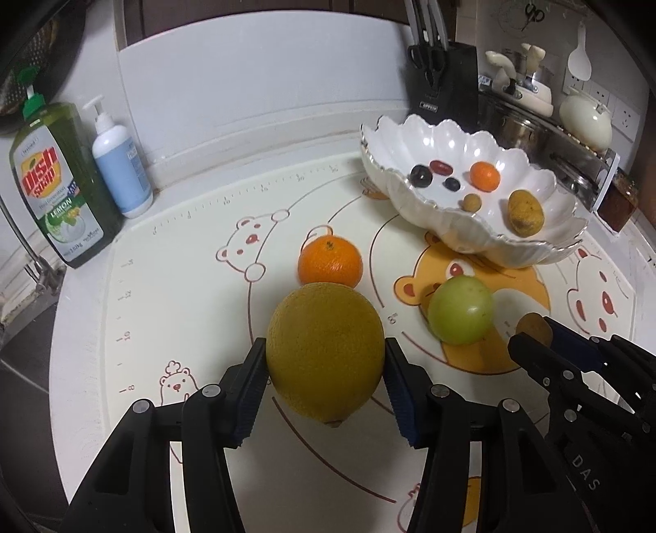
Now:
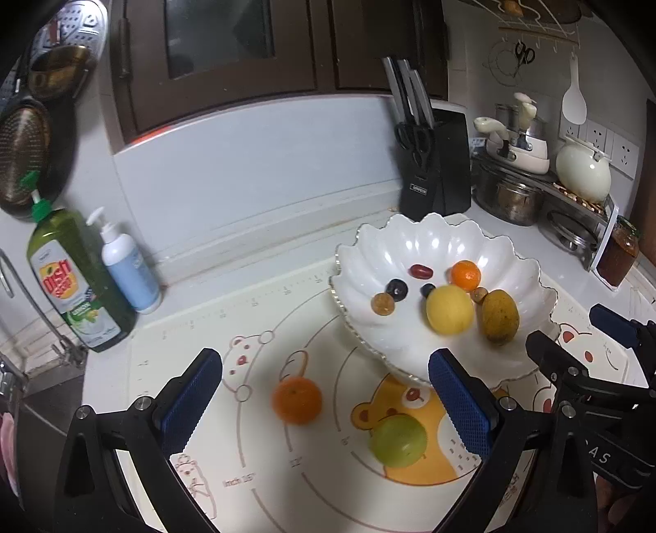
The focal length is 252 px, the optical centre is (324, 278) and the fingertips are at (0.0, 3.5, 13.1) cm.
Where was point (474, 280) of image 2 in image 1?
[495, 178]
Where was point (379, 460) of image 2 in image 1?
[438, 340]
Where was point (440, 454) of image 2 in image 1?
[498, 337]
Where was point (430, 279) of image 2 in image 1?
[451, 175]
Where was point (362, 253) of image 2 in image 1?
[383, 141]
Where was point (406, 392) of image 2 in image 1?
[449, 268]
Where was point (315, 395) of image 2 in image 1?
[355, 255]
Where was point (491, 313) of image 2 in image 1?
[517, 202]
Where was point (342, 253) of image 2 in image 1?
[367, 133]
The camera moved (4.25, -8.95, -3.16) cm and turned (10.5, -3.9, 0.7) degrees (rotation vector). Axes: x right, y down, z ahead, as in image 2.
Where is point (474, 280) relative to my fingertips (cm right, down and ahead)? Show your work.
In image 1: (495, 178)
Lens distortion: too large to triangulate
Depth ~ 29.6 cm
Right of the camera ~ 20.2 cm
Down from the camera ~ 0.3 cm
From the fingertips = (right, down, depth) - fingertips = (20.2, 0.3, 29.6) - (0.0, 3.5, 13.1) = (20.2, -3.2, 16.5) cm
Would closing now pinch that exact spot? no
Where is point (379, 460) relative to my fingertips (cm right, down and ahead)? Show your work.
In image 1: (438, 340)
Lens distortion: significant, but it mostly cancels in the depth
Without the rotation = (438, 340) rotated by (-10.5, 3.9, -0.7) degrees = (469, 394)
Disparity in x = 469 - 379 = 90 px
Pixels from centre = 469 - 324 = 145 px
Depth = (focal length * move right - pixels from centre * move ahead) / disparity = (252 * 4.25 - 145 * (-3.16)) / 90 = (1071 - (-458.2)) / 90 = 1529.2 / 90 = 17.0 cm
Right of the camera ~ 4.6 cm
Down from the camera ~ 15.5 cm
From the fingertips = (right, down, depth) - fingertips = (4.6, 15.5, 17.0) - (0.0, 3.5, 13.1) = (4.6, 12.0, 3.9) cm
Would closing now pinch that exact spot? no
